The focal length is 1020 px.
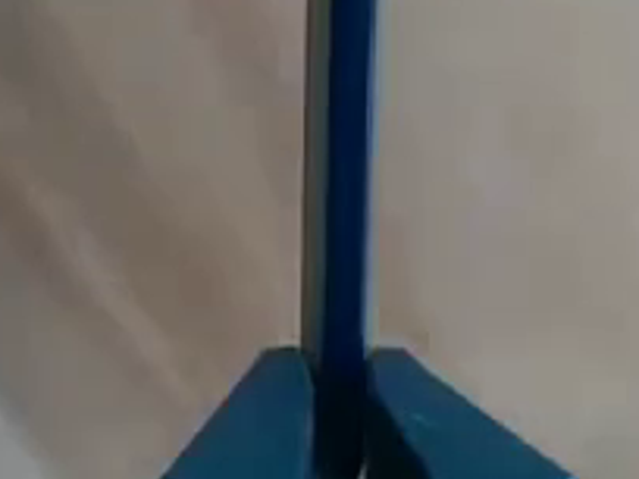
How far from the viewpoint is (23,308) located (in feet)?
0.40

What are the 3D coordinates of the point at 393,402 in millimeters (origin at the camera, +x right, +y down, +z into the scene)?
(6, 14, 91)

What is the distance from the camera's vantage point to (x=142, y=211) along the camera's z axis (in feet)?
0.40

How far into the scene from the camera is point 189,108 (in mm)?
120

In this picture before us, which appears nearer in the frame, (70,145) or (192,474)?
(192,474)

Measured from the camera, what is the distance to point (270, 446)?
8.0 cm

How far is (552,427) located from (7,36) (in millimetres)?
92

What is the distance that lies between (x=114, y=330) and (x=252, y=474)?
0.06 meters

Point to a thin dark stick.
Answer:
(346, 1)

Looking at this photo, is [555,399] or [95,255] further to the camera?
[555,399]

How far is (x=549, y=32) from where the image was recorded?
0.13 metres

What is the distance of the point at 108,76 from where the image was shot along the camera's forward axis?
4.58 inches

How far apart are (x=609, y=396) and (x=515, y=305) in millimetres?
22

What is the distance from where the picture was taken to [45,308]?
123 millimetres

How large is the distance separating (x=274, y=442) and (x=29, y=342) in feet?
0.17

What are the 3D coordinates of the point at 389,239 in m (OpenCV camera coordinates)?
(0.009, 0.000, 0.133)

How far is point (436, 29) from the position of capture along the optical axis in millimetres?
126

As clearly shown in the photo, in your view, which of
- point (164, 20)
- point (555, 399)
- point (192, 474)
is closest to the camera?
point (192, 474)
